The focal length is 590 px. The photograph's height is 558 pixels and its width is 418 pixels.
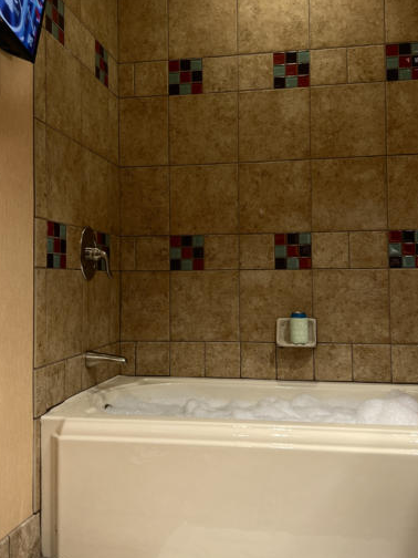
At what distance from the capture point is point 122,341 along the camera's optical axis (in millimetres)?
3143

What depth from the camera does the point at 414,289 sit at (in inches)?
113

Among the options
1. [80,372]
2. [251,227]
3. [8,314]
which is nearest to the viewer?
[8,314]

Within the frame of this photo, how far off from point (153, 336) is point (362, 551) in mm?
1511

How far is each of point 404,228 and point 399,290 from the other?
12.0 inches

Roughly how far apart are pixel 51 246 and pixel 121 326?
0.96 meters

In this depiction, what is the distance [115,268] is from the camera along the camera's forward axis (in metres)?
3.07

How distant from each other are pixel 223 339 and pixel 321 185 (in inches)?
36.2

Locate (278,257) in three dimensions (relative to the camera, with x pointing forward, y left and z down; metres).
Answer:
(2.97, -0.35, -0.11)

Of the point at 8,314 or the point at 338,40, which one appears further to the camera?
the point at 338,40

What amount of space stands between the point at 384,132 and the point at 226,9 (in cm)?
104

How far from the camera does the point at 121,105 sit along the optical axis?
3.12 metres

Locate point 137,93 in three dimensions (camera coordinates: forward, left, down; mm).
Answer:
(3098, 381, -988)

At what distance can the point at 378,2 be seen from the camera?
286 centimetres

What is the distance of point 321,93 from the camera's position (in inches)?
115

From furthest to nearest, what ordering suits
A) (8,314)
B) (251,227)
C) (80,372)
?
(251,227)
(80,372)
(8,314)

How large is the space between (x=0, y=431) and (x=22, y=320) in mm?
371

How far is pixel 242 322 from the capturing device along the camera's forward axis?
3009mm

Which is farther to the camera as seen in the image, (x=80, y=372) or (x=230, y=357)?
(x=230, y=357)

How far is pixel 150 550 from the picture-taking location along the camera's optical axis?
2069mm

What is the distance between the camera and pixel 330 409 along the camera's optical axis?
2.64 metres

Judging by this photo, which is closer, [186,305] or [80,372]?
[80,372]

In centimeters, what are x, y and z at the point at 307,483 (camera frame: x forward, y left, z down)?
(198, -33, 67)
